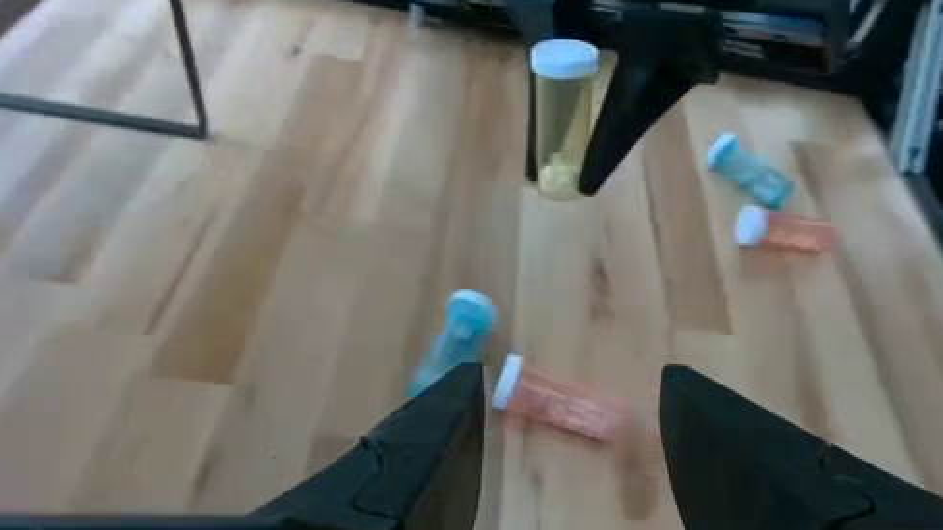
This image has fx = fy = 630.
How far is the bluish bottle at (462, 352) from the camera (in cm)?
32.1
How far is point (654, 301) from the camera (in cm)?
37.5
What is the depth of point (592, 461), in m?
0.30
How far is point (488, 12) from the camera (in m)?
0.53
